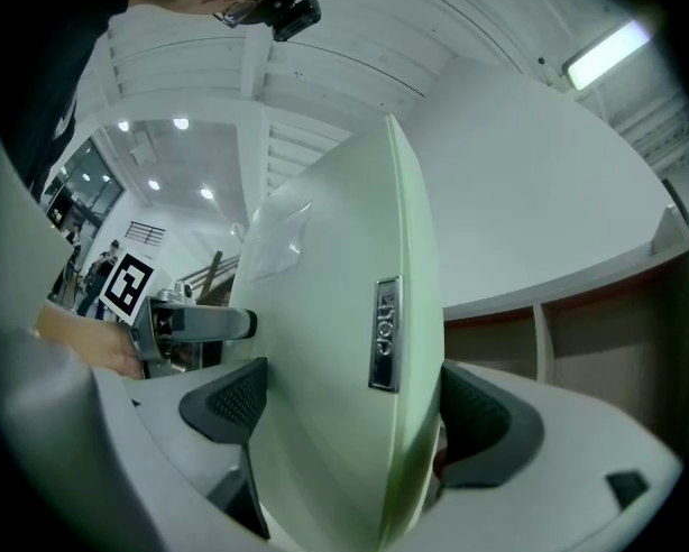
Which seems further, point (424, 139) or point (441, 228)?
point (424, 139)

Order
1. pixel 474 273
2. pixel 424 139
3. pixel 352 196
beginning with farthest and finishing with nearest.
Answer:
pixel 424 139 → pixel 474 273 → pixel 352 196

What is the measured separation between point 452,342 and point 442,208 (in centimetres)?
51.9

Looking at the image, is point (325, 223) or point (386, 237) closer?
point (386, 237)

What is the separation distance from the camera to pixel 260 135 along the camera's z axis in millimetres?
1352

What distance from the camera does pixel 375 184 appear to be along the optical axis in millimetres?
80

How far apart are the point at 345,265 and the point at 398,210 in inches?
1.33

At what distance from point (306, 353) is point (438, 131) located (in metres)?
1.222

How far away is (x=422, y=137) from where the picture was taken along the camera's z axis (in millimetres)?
874

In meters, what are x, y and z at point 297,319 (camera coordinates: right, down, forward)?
(-0.024, 0.023, 0.086)

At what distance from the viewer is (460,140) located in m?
0.551

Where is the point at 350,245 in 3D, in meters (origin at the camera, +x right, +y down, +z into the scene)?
(0.003, -0.014, 0.077)

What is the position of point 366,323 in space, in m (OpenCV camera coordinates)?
(0.008, 0.018, 0.061)

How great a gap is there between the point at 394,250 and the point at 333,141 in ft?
6.570

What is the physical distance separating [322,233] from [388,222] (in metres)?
0.040

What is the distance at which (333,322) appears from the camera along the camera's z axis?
71 millimetres

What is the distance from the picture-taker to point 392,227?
6.6 cm

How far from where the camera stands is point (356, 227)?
7.9 centimetres

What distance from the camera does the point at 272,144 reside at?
1.565 meters

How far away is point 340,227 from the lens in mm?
86

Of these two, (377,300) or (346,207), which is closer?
(377,300)

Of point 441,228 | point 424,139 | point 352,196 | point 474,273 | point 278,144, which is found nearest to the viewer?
point 352,196

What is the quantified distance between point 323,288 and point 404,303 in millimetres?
39
